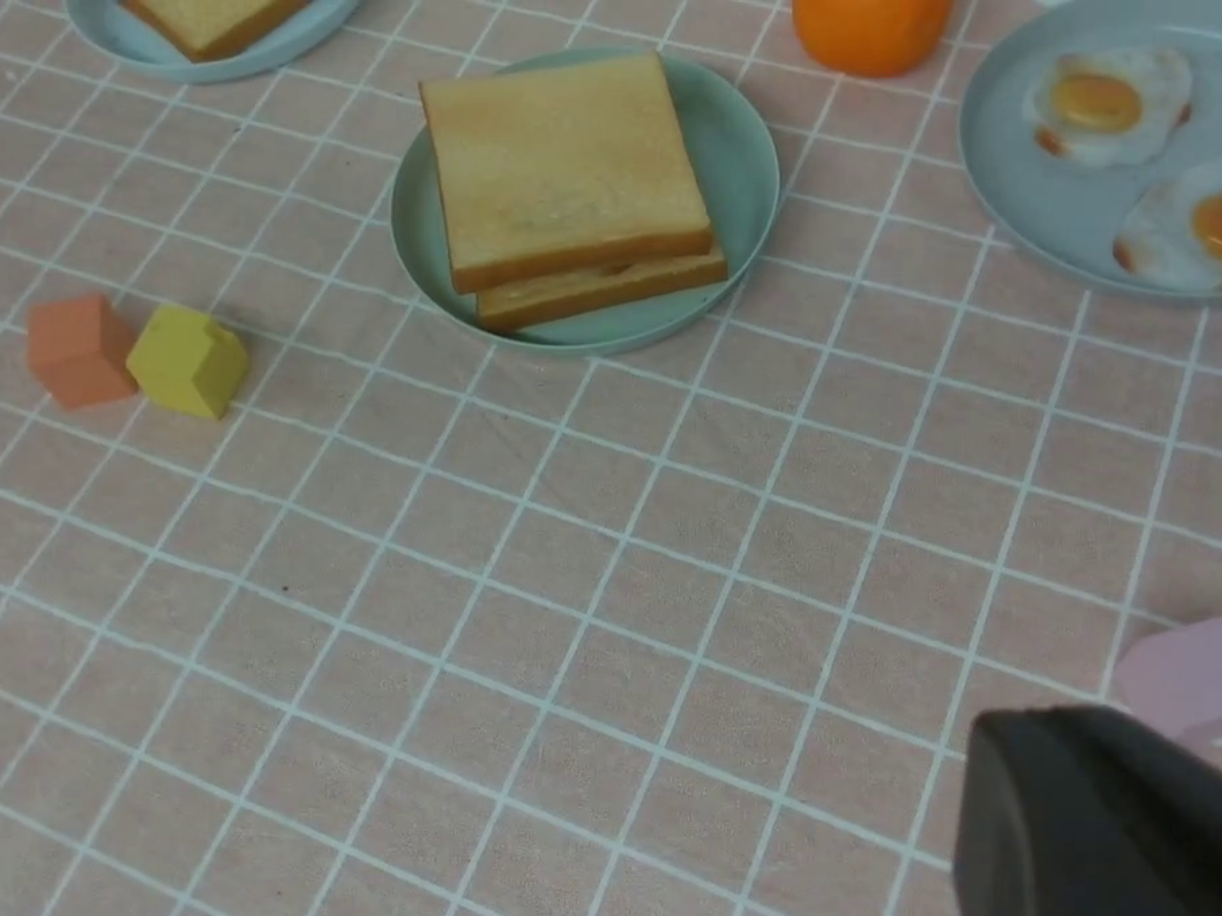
Estimate depth: the toast slice located at (568,180). Reply in plain English.
=> The depth of the toast slice located at (568,180) is 21.6 in.
Measure the width of the toast slice located at (568,180) from the image. Reply in plain English.
=> Measured across, the toast slice located at (568,180) comes to 4.4 in.
Report the point-to-point distance between the toast slice located at (568,180) and the lilac cube located at (1198,690). Reply in plain English.
=> In the real scene, the toast slice located at (568,180) and the lilac cube located at (1198,690) are separated by 12.8 in, point to point.
Say which is nearer to the lens: the lilac cube located at (1198,690) or the mint-green plate located at (730,143). Reply in plain English.
=> In the depth comparison of the lilac cube located at (1198,690) and the mint-green plate located at (730,143), the closer one is the lilac cube.
